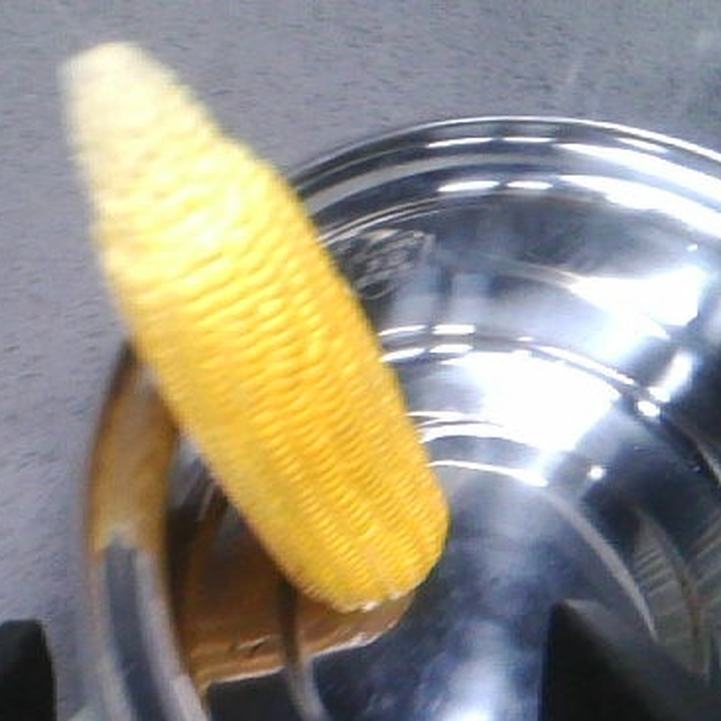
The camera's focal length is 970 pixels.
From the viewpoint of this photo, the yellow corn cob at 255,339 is 186 millimetres away.
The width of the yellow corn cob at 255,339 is 41 millimetres.
